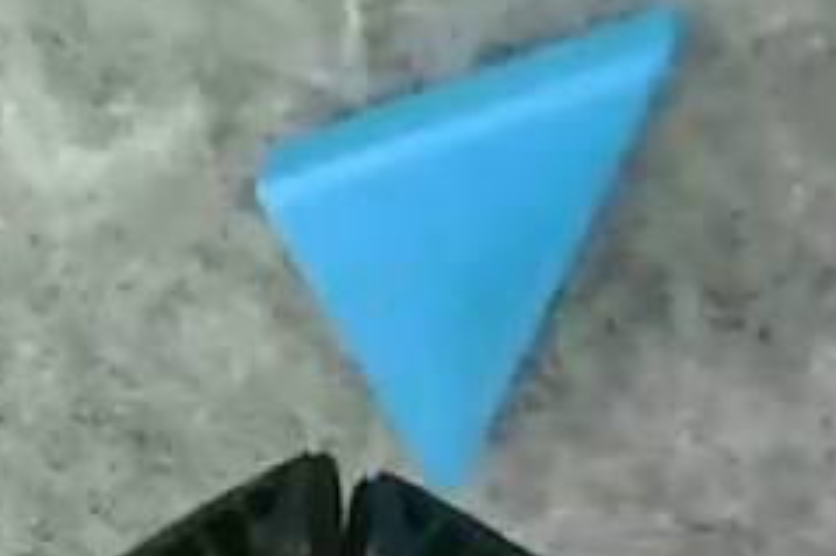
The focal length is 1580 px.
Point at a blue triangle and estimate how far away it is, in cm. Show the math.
Location: (477, 211)
Endpoints: (314, 127), (574, 257)
Size in pixels = sqrt((574 - 314)**2 + (257 - 127)**2) = 291 px
Actual size ~ 2.3 cm
Distance from the camera = focal length * actual size / size in pixels = 1580 * 2.3 / 291 = 12.5 cm
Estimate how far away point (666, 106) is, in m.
0.13
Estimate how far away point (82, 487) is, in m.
0.16
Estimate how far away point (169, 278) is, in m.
0.14
